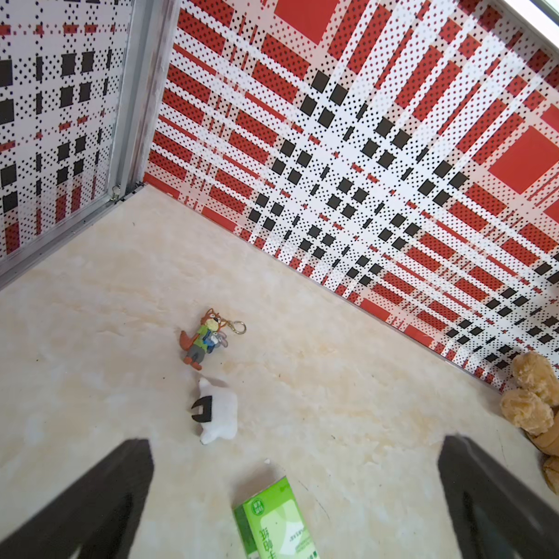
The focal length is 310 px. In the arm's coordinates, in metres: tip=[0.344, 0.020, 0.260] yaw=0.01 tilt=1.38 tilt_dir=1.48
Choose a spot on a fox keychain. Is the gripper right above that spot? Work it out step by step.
Fox keychain: at (210, 336)
Where the gripper would land: below the image
Offset right in the image ≈ 0.007 m
Offset up in the image ≈ 0.215 m
Image right, in the arm's axes = (cos(yaw), sin(yaw)) = (cos(0.01), sin(0.01)) = (1.000, 0.010)
Image up, in the arm's axes = (-sin(yaw), cos(yaw)) = (-0.010, 1.000)
Move = offset right × image right + offset up × image up = 0.007 × (1.000, 0.010) + 0.215 × (-0.010, 1.000) = (0.005, 0.215) m
New position = tip + move = (0.344, 0.020) + (0.005, 0.215) = (0.349, 0.235) m
Distance to move = √(0.005² + 0.215²) = 0.215 m
Lined up (within 0.02 m)? 0.215 ≥ 0.02, so no
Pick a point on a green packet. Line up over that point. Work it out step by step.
Green packet: at (272, 528)
Where the gripper would land: below the image
Offset right in the image ≈ 0.099 m
Offset up in the image ≈ 0.041 m
Image right, in the arm's axes = (cos(yaw), sin(yaw)) = (cos(0.01), sin(0.01)) = (1.000, 0.010)
Image up, in the arm's axes = (-sin(yaw), cos(yaw)) = (-0.010, 1.000)
Move = offset right × image right + offset up × image up = 0.099 × (1.000, 0.010) + 0.041 × (-0.010, 1.000) = (0.099, 0.042) m
New position = tip + move = (0.344, 0.020) + (0.099, 0.042) = (0.443, 0.062) m
Distance to move = √(0.099² + 0.042²) = 0.108 m
Lined up already (within 0.02 m)? 0.108 ≥ 0.02, so no
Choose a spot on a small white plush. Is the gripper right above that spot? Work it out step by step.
Small white plush: at (216, 418)
Where the gripper would land: below the image
Offset right in the image ≈ 0.032 m
Offset up in the image ≈ 0.121 m
Image right, in the arm's axes = (cos(yaw), sin(yaw)) = (cos(0.01), sin(0.01)) = (1.000, 0.010)
Image up, in the arm's axes = (-sin(yaw), cos(yaw)) = (-0.010, 1.000)
Move = offset right × image right + offset up × image up = 0.032 × (1.000, 0.010) + 0.121 × (-0.010, 1.000) = (0.031, 0.121) m
New position = tip + move = (0.344, 0.020) + (0.031, 0.121) = (0.375, 0.141) m
Distance to move = √(0.031² + 0.121²) = 0.125 m
Lined up (within 0.02 m)? 0.125 ≥ 0.02, so no
